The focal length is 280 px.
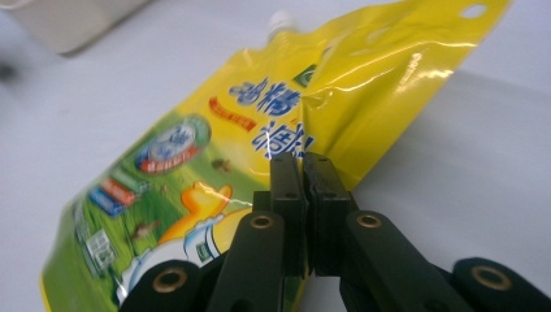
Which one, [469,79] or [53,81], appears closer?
[469,79]

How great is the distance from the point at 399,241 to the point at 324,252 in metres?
0.022

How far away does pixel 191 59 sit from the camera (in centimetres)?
22.0

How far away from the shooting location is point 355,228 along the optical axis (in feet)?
0.217

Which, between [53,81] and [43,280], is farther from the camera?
[53,81]

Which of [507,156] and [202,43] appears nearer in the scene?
[507,156]

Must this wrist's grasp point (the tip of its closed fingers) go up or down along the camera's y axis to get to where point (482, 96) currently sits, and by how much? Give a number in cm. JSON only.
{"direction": "up", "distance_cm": 3.7}

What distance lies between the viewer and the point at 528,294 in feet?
0.161

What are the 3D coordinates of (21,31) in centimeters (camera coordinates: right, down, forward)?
(-29.5, -14.4, 32.7)

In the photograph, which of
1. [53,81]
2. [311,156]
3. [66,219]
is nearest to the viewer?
[311,156]

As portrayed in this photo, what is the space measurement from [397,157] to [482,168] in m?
0.036

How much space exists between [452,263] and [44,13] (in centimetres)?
32.7

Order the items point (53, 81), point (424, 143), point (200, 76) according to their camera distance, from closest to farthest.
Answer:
point (424, 143), point (200, 76), point (53, 81)

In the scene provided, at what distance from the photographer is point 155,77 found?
21.8cm

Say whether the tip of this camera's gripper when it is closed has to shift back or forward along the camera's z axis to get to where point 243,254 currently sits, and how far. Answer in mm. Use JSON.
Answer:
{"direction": "back", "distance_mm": 54}

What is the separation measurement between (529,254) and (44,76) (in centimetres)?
36.2

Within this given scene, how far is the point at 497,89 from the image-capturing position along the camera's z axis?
0.144 meters

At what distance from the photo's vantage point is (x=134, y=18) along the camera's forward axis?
0.922 feet

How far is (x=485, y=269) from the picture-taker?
0.055m

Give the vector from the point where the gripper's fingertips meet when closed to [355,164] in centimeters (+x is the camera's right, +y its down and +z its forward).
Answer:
(2.5, -0.3, 0.6)

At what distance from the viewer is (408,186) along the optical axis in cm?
12.7

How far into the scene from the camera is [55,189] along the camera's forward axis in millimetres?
178

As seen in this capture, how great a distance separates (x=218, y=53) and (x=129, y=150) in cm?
9.7

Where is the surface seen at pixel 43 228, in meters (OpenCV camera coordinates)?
(-0.134, 0.042, 0.163)

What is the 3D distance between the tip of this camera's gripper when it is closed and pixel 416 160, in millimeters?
61

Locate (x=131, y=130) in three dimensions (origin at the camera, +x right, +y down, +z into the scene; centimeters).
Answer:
(-9.7, -1.7, 19.1)
